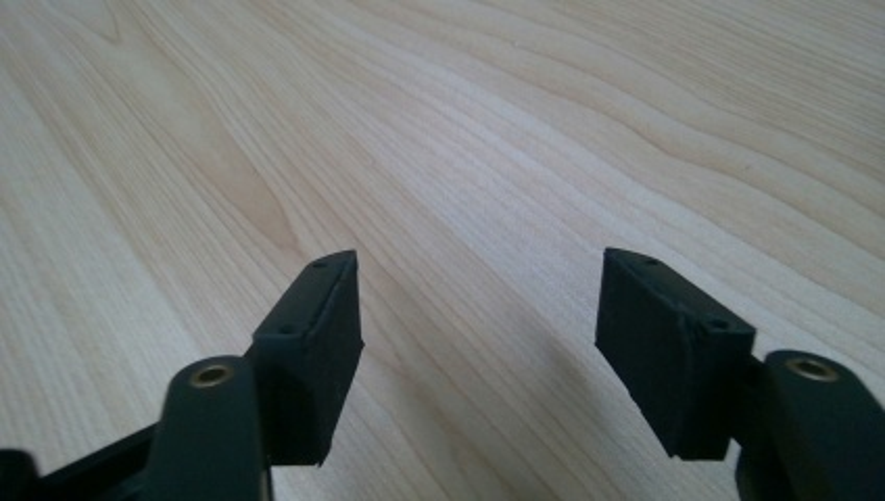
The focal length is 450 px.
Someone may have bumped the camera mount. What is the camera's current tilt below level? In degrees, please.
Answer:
62 degrees
